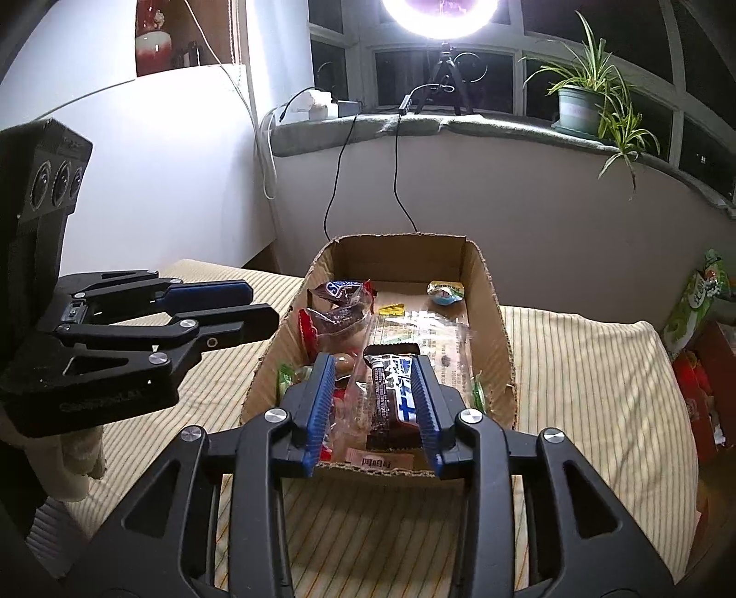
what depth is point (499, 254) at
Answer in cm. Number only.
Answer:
57.6
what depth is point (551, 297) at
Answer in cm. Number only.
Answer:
57.9
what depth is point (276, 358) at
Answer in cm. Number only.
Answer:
20.9
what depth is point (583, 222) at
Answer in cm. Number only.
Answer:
45.6
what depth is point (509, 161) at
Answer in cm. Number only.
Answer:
45.7
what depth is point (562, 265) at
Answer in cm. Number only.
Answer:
52.8
